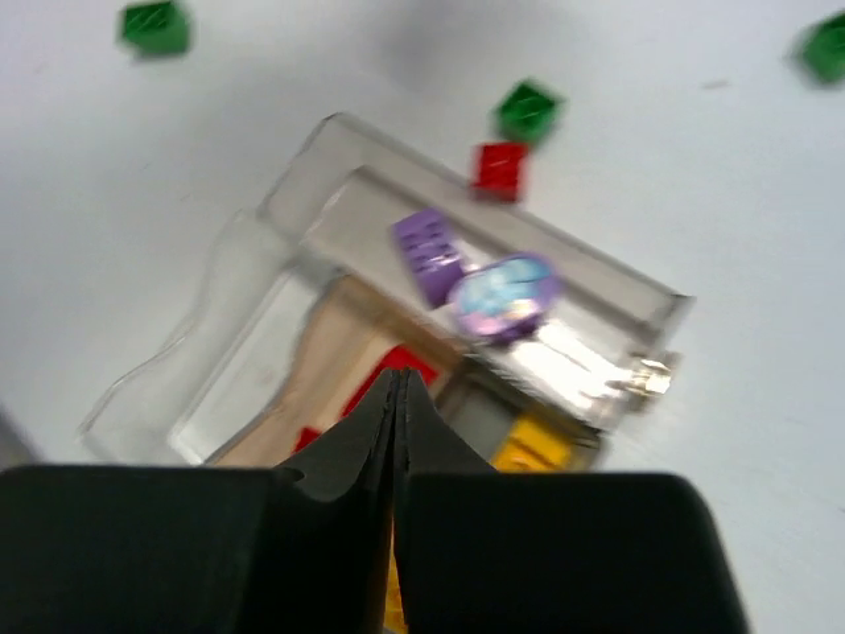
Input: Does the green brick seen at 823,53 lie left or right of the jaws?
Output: right
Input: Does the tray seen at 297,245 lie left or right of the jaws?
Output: left
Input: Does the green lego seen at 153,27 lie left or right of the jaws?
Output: left
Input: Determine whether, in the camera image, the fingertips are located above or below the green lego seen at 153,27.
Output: below
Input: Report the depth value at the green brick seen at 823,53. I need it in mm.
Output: 312mm
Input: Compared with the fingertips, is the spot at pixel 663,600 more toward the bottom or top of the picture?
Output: bottom
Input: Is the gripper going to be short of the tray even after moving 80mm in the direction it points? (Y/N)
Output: Y
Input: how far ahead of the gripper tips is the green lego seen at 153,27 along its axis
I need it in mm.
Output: 350mm
